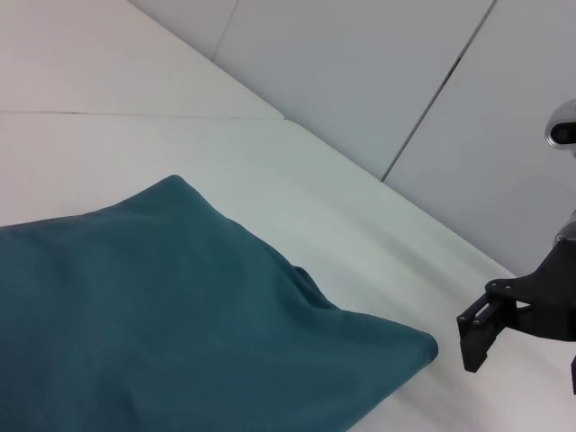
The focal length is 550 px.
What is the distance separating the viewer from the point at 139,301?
33.9cm

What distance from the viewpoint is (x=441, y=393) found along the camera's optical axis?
436 millimetres

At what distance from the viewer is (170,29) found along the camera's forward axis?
1027 mm

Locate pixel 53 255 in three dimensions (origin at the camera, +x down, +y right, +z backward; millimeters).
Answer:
(21, -139, -335)

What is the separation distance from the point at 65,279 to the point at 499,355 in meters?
0.42

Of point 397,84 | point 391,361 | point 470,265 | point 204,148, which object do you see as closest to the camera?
point 391,361

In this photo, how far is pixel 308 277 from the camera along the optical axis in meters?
0.47

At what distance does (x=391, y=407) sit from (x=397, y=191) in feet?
1.79

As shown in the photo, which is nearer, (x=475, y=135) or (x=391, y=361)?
(x=391, y=361)

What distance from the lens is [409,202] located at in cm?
87.6

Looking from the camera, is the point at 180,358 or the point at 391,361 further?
the point at 391,361

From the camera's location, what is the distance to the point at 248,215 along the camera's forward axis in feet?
1.74

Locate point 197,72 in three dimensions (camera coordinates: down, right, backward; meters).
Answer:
(-0.236, -0.135, -0.881)

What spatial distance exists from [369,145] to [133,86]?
40.0 centimetres

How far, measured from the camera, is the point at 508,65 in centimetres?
79.1

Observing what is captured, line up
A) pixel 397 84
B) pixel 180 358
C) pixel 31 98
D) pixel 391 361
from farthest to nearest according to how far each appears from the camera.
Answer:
1. pixel 397 84
2. pixel 31 98
3. pixel 391 361
4. pixel 180 358

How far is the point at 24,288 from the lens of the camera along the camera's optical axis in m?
0.30

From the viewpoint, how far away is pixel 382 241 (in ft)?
2.16

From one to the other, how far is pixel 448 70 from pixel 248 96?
319 mm

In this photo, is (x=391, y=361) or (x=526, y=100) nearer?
(x=391, y=361)

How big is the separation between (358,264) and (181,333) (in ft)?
0.89

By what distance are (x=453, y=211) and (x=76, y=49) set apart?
1.922 ft

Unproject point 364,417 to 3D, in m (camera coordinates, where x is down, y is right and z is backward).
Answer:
(0.130, 0.054, -0.363)
